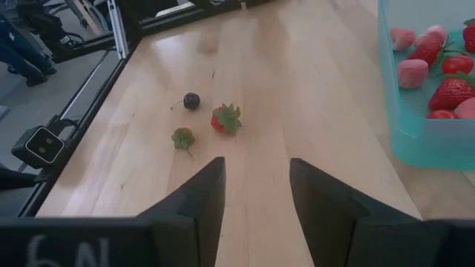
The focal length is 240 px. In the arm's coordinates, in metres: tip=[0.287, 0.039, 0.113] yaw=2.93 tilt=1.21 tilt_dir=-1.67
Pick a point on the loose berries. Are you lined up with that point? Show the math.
Loose berries: at (224, 120)
Where the gripper would land if it went straight down: (293, 266)
Gap right in the image ≈ -0.051 m
Gap up in the image ≈ 0.159 m
Image right, in the arm's axes = (cos(yaw), sin(yaw)) = (cos(2.93), sin(2.93)) = (-0.978, 0.210)
Image up, in the arm's axes = (-sin(yaw), cos(yaw)) = (-0.210, -0.978)
Move = gap right × image right + gap up × image up = -0.051 × (-0.978, 0.210) + 0.159 × (-0.210, -0.978) = (0.016, -0.166) m
Goal = tip + move = (0.287, 0.039) + (0.016, -0.166) = (0.303, -0.127) m
Length of the move = √(0.016² + (-0.166)²) = 0.167 m
Lined up (within 0.02 m)? 0.167 ≥ 0.02, so no
